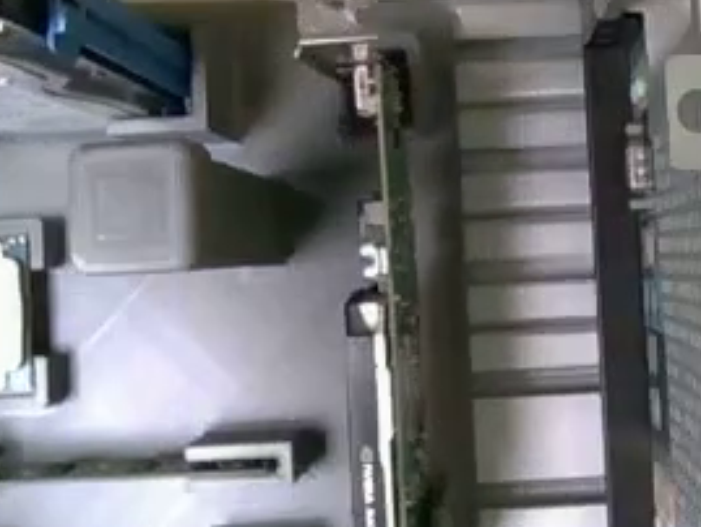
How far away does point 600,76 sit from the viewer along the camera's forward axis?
1.123 feet

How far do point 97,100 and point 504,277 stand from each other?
15.0cm

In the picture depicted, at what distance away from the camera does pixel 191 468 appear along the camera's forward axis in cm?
35.9

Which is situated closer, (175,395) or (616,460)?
(616,460)

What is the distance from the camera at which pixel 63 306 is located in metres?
0.384

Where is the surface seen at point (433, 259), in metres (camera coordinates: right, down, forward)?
(0.030, -0.002, 0.366)

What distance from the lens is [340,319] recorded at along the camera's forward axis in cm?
37.1

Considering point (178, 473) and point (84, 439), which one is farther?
point (84, 439)

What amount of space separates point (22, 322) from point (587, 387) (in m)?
0.197

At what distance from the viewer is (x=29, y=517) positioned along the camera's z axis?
0.387 m

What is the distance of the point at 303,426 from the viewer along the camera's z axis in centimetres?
37.3

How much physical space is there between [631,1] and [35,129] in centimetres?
20.3

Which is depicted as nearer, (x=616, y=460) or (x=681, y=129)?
(x=681, y=129)

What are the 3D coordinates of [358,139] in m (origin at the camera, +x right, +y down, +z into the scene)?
(0.003, -0.044, 0.362)

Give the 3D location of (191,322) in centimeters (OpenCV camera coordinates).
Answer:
(-5.5, 2.0, 37.8)

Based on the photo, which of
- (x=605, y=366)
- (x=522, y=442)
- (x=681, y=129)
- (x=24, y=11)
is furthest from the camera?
(x=522, y=442)

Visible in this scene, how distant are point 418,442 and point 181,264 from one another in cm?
11.7

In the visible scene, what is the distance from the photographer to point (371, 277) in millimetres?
293

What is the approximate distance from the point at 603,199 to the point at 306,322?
4.47 inches

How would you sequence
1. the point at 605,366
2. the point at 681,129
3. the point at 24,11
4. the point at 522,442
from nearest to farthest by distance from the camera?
the point at 681,129 < the point at 24,11 < the point at 605,366 < the point at 522,442

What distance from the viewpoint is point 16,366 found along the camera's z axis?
0.371 m

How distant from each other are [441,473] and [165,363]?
0.106m

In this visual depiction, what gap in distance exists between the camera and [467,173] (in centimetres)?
36.9
